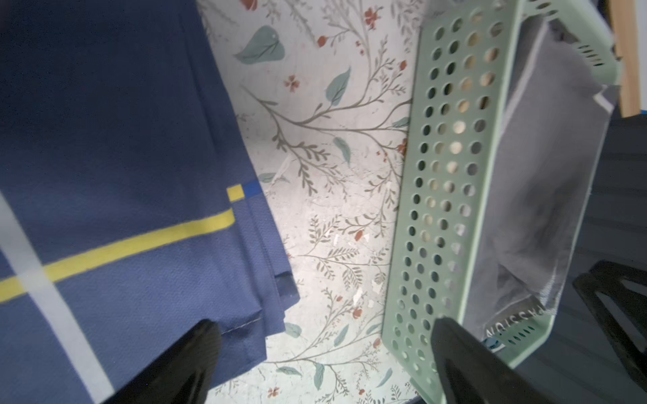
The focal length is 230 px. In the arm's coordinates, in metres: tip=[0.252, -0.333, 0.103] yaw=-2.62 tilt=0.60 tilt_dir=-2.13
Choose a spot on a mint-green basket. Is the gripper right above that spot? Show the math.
Mint-green basket: pixel (468, 41)
Going straight down, the gripper lands at: (263, 254)
Offset right in the image ≈ 0.147 m
Offset up in the image ≈ 0.144 m
Image right, in the arm's axes = (cos(yaw), sin(yaw)) = (cos(-2.62), sin(-2.62)) = (-0.867, -0.498)
Image up, in the arm's axes = (-sin(yaw), cos(yaw)) = (0.498, -0.867)
Move = offset right × image right + offset up × image up = 0.147 × (-0.867, -0.498) + 0.144 × (0.498, -0.867) = (-0.056, -0.198) m
New position = tip + move = (0.252, -0.333) + (-0.056, -0.198) = (0.196, -0.531) m
Distance to move = √((-0.056)² + (-0.198)²) = 0.206 m
Lined up (within 0.02 m)? 0.206 ≥ 0.02, so no
